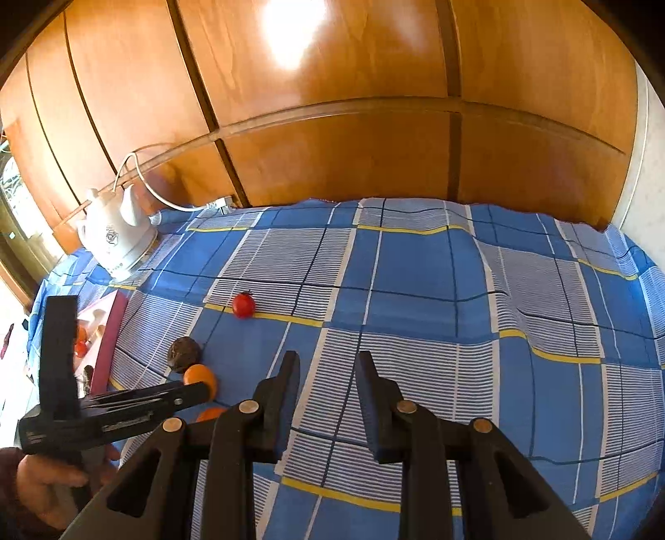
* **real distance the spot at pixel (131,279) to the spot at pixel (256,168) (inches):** 12.8
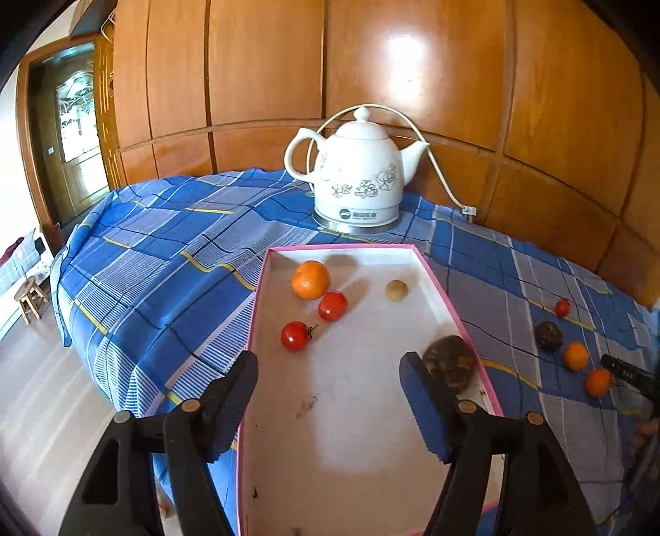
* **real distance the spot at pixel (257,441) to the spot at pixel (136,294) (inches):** 10.5
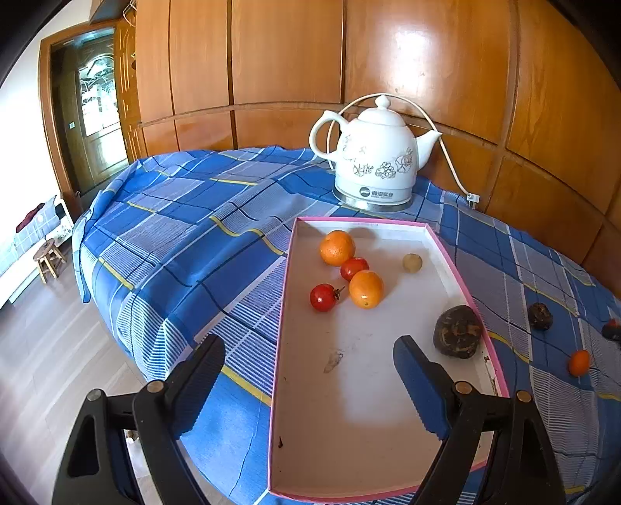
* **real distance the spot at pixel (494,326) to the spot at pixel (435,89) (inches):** 18.9
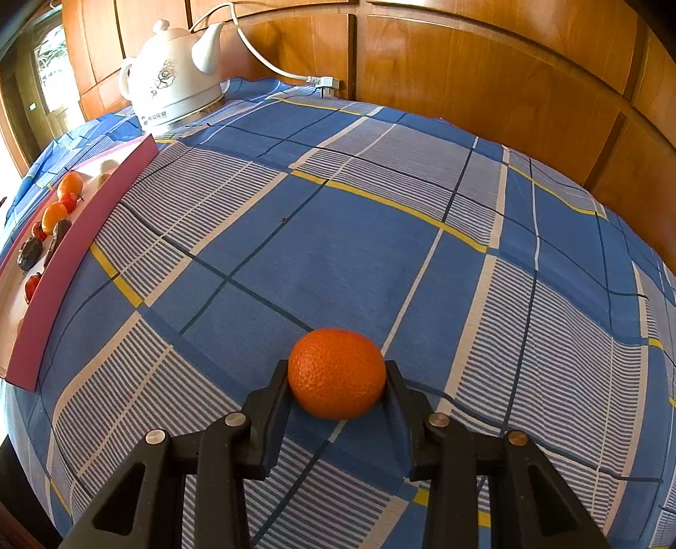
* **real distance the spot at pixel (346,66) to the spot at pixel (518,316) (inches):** 16.1
